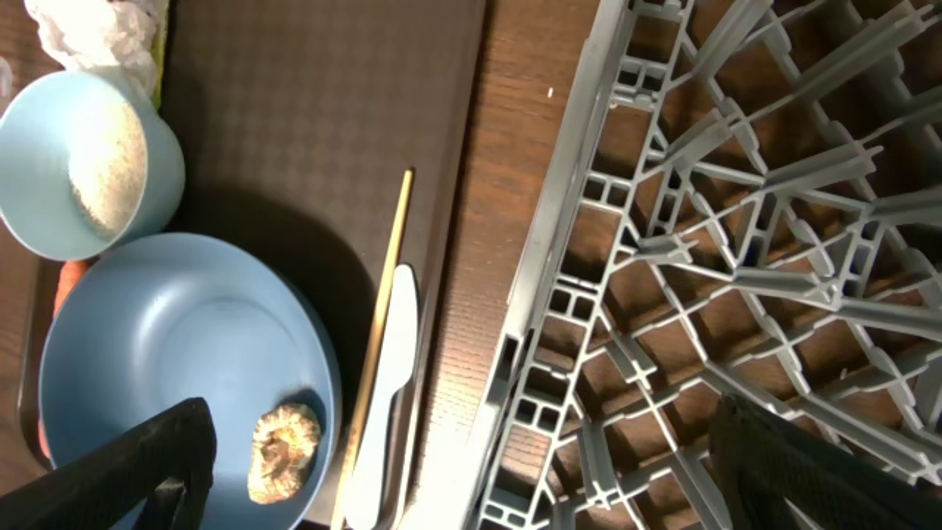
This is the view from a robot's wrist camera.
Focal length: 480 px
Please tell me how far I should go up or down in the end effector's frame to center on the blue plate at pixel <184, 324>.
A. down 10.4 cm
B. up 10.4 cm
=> A
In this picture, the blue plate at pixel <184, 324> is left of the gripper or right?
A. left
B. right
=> A
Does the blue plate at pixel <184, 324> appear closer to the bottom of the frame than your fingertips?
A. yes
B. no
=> B
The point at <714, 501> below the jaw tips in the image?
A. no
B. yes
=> B
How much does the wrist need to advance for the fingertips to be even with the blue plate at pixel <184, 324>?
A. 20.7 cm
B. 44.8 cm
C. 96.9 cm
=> A
